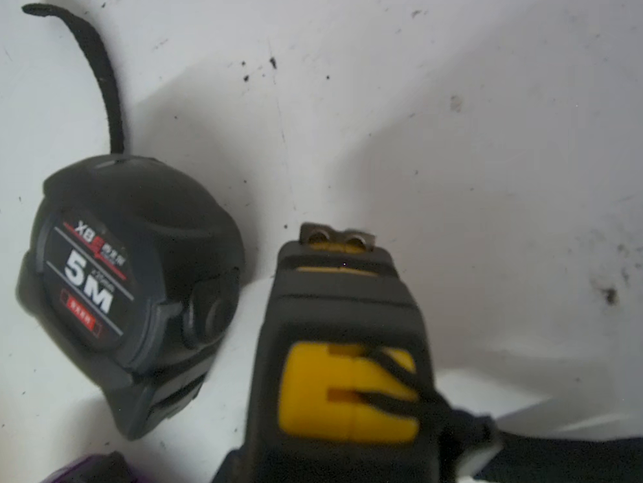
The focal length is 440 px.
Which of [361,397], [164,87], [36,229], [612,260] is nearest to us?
[361,397]

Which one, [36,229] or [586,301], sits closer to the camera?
[586,301]

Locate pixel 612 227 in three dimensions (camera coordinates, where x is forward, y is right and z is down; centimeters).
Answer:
(11.1, 7.4, -0.4)

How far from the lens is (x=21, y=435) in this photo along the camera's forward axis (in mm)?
212

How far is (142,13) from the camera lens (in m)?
0.17

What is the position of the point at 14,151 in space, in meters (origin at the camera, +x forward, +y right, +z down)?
(0.204, -0.145, -0.040)

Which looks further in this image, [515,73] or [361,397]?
[515,73]

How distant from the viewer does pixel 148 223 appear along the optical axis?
122mm

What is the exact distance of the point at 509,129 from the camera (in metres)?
0.12

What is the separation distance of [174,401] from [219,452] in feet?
0.11

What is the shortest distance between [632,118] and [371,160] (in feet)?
0.22

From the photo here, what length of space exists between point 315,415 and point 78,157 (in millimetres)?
170

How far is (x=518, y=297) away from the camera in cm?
12.1

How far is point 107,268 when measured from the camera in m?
0.13

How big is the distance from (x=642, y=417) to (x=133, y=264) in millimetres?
139

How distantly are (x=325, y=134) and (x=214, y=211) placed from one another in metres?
0.04

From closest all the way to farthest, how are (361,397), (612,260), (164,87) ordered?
(361,397), (612,260), (164,87)

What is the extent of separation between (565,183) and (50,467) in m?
0.24

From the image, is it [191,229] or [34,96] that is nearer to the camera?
[191,229]

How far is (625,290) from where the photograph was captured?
0.365ft

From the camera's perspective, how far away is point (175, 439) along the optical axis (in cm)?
17.6

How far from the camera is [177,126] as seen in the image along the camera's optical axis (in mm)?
163

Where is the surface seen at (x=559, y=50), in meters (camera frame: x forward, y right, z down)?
(0.113, 0.063, -0.047)
